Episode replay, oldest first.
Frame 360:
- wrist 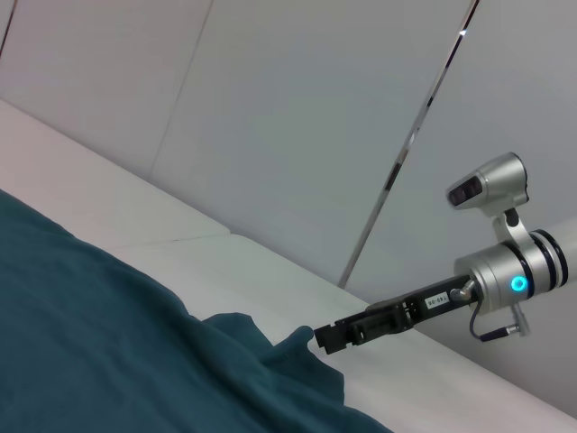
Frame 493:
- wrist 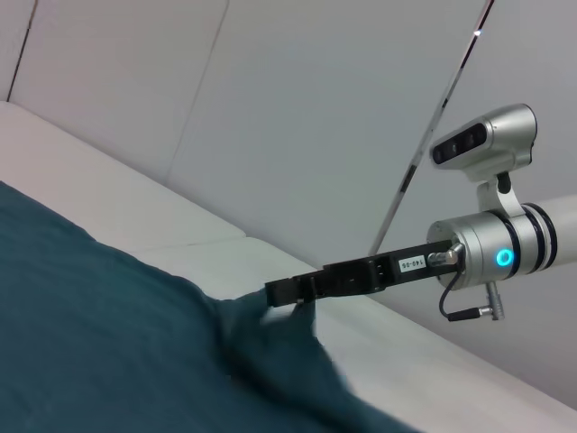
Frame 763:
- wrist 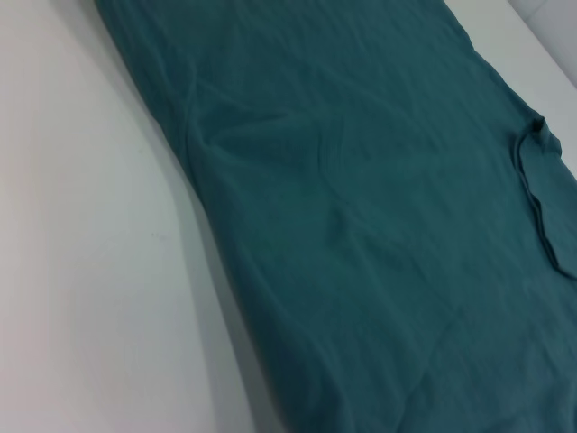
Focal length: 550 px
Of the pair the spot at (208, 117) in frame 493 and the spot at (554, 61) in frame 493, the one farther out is the spot at (208, 117) in frame 493.
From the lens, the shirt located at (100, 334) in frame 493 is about 0.416 m away.
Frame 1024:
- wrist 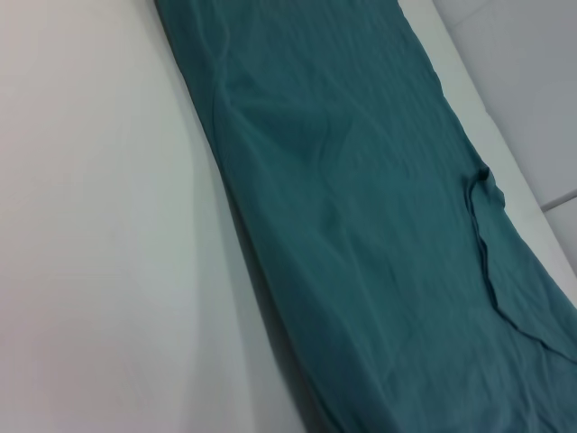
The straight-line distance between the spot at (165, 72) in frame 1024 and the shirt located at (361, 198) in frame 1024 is 0.154 m.
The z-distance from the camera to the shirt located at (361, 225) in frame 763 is 0.311 m.
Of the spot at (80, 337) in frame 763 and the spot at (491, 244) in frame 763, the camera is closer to the spot at (80, 337) in frame 763.
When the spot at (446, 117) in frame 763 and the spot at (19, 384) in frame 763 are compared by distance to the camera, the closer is the spot at (19, 384) in frame 763.
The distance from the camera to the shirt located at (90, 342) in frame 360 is 0.403 m.
